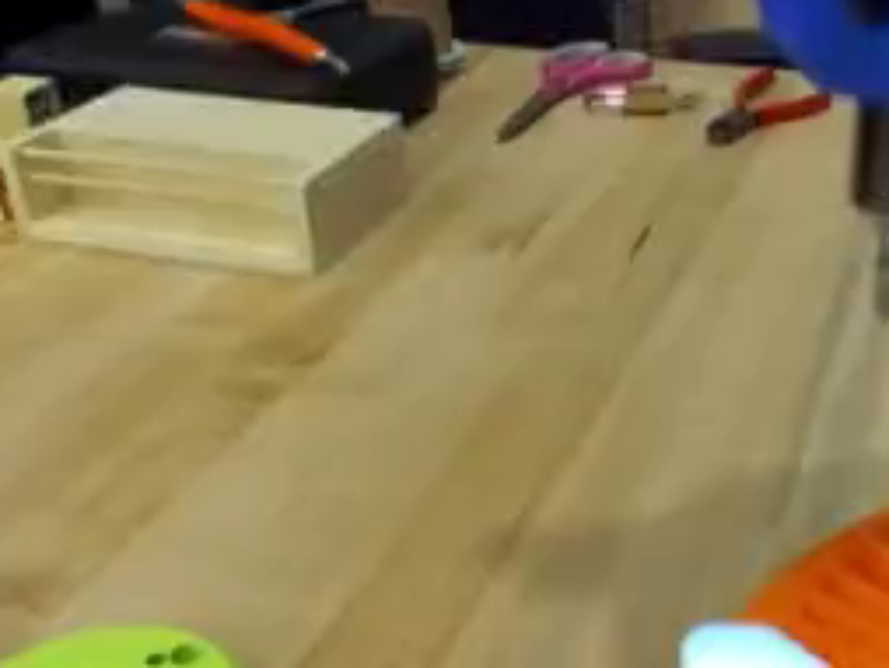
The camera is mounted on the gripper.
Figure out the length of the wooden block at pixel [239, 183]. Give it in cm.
End to end, the wooden block at pixel [239, 183] spans about 21.2 cm.
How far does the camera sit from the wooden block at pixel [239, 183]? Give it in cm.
The wooden block at pixel [239, 183] sits 65.2 cm from the camera.
